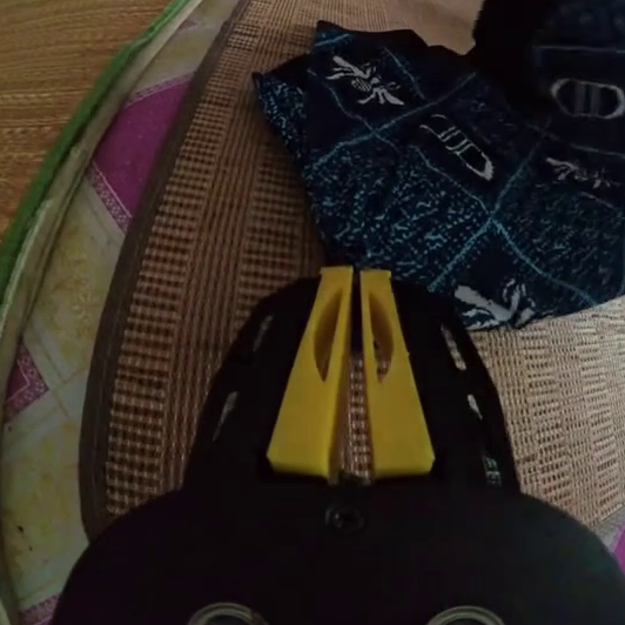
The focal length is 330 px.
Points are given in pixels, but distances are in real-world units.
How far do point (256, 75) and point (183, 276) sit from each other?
23.5cm

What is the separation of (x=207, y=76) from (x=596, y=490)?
62.6 cm

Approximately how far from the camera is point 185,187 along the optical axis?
266 mm

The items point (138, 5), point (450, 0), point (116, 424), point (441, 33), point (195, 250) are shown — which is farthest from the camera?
point (450, 0)

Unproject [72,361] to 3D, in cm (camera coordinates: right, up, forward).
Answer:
(-18.6, -4.2, 22.0)

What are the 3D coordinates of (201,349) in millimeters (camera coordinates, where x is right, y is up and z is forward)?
(-78, -27, 229)

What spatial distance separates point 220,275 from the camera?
0.813ft

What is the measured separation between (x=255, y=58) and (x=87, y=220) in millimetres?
282

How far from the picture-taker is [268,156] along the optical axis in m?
0.292

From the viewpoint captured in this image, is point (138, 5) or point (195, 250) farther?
point (138, 5)

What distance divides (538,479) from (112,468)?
0.338m

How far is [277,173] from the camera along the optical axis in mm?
288

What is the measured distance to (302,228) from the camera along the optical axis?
0.275 meters

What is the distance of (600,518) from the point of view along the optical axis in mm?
222

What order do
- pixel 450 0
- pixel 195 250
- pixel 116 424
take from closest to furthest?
1. pixel 116 424
2. pixel 195 250
3. pixel 450 0

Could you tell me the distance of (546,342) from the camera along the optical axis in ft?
0.927

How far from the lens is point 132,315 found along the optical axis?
0.226 metres

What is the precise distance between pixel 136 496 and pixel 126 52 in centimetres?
44.2

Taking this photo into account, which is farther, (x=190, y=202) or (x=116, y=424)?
(x=190, y=202)

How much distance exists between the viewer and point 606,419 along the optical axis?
263 mm

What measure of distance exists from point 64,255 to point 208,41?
1.128ft

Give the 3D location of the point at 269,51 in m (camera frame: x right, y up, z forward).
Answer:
(-0.068, 0.337, 0.348)
